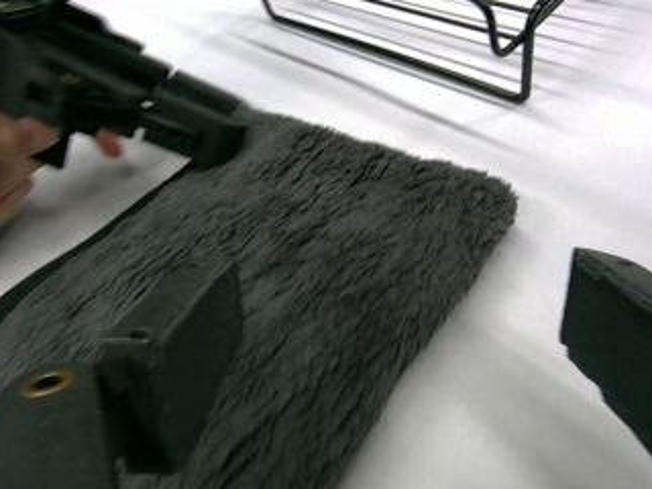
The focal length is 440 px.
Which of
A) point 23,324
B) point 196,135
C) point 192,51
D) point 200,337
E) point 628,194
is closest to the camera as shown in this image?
point 200,337

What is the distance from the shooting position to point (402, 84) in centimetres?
23.0

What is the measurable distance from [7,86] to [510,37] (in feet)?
0.744

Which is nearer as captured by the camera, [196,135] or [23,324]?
[23,324]

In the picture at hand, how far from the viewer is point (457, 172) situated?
0.162 meters

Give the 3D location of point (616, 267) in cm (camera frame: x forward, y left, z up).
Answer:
(8.0, -5.5, -0.4)

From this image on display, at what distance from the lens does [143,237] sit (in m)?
0.193

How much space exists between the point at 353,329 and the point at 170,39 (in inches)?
11.69

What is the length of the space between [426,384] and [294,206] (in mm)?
83

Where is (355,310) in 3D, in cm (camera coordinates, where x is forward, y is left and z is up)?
(14.3, -1.0, -2.1)

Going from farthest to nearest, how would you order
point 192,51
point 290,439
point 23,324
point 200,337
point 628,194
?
1. point 192,51
2. point 23,324
3. point 628,194
4. point 290,439
5. point 200,337

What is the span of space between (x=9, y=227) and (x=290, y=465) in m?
0.225

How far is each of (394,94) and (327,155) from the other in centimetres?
6.7

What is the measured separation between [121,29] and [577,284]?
410mm

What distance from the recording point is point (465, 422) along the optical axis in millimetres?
129

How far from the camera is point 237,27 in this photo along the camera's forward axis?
322mm

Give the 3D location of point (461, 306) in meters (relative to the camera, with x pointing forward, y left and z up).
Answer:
(0.150, -0.047, -0.022)

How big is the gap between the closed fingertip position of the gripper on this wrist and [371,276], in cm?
3.8

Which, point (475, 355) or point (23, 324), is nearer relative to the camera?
point (475, 355)

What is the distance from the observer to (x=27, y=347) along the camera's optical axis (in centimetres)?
17.0

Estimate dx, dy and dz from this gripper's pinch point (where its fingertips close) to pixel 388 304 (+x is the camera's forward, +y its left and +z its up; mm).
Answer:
(30, -2, -13)

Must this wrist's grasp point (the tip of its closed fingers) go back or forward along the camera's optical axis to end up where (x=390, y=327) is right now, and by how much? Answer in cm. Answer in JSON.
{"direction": "forward", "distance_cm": 2.6}

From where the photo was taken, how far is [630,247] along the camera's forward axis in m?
0.142

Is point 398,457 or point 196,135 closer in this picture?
point 398,457

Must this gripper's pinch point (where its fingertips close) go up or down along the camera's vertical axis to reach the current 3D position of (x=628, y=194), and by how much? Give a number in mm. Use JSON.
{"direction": "up", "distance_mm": 25}

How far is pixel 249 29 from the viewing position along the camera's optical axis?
31.5 cm

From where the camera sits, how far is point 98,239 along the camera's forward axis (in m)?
0.201
